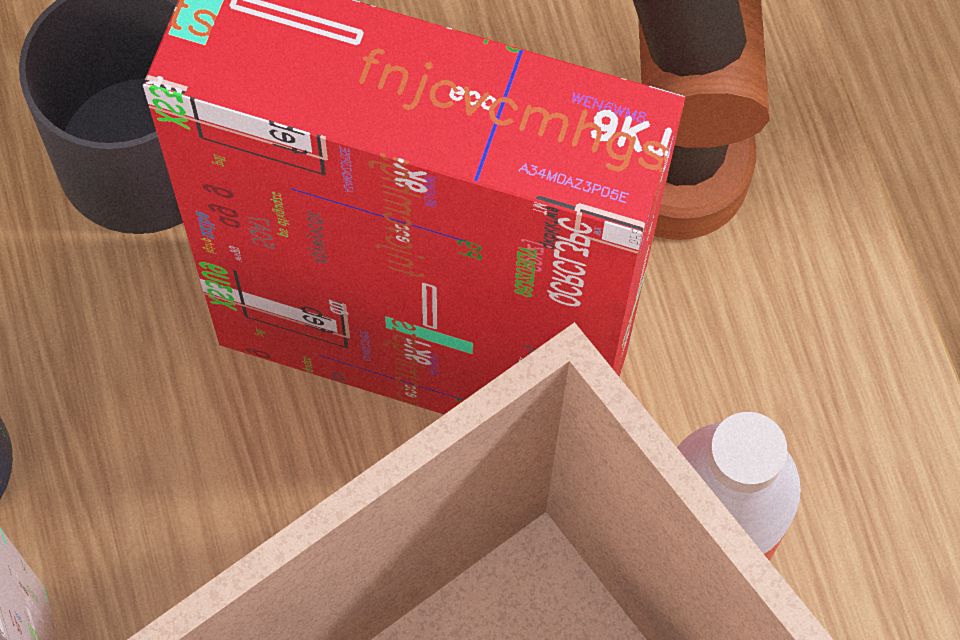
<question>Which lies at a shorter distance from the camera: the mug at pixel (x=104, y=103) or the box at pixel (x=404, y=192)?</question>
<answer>the box</answer>
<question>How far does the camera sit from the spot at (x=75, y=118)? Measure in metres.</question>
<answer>approx. 1.103 metres</answer>
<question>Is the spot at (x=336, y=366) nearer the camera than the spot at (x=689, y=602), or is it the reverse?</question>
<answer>the spot at (x=689, y=602)</answer>
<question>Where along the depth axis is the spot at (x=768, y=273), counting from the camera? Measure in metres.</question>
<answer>approx. 1.083 metres</answer>
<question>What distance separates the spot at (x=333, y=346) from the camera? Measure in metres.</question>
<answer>approx. 1.011 metres</answer>
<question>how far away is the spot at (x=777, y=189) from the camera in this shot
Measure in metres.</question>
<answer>approx. 1.099 metres</answer>
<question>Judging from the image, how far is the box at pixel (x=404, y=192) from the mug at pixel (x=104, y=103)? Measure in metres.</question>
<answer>approx. 0.340 metres</answer>
